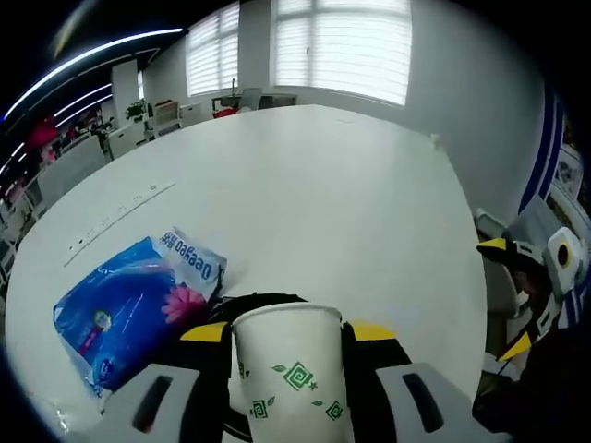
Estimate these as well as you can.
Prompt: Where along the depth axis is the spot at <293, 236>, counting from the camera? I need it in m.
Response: 0.244 m

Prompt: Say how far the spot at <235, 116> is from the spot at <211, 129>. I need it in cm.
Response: 30.6 cm

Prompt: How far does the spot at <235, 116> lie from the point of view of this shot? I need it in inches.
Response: 35.5 in

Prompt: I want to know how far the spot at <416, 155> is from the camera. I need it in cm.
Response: 58.1 cm

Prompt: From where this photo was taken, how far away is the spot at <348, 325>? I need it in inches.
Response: 3.9 in

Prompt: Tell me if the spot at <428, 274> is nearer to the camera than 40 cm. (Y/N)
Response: Y

